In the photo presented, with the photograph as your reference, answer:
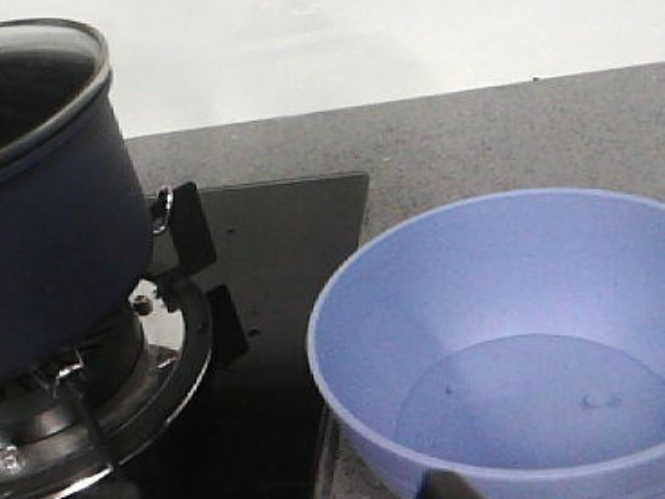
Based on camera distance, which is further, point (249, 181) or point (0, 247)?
point (249, 181)

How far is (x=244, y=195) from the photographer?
0.540 meters

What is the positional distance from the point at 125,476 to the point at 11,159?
142mm

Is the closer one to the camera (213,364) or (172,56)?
(213,364)

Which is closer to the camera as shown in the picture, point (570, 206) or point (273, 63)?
point (570, 206)

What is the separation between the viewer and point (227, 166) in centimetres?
58.6

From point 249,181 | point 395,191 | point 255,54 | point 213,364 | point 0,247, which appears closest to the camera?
point 0,247

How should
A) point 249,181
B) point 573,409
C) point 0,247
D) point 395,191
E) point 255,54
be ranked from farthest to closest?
point 255,54 → point 249,181 → point 395,191 → point 573,409 → point 0,247

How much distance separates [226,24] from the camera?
1.973ft

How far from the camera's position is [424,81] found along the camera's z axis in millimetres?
618

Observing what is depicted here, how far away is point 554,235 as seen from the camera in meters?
0.366

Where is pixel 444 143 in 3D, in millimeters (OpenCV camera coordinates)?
(68, -65, 552)

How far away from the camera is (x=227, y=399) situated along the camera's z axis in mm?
390

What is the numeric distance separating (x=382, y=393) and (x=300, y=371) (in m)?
0.059

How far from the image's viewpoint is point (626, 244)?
0.344 metres

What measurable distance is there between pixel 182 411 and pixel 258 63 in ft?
0.999

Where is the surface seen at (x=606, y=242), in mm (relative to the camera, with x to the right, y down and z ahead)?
(106, -2, 350)

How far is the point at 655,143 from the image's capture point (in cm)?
50.5

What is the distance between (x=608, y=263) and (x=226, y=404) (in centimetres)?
17.1

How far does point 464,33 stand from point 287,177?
0.154 metres

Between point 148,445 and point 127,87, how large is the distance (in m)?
0.336

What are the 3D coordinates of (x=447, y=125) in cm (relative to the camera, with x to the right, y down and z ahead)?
(7.3, -7.9, 57.1)

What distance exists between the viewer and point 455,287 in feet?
1.219
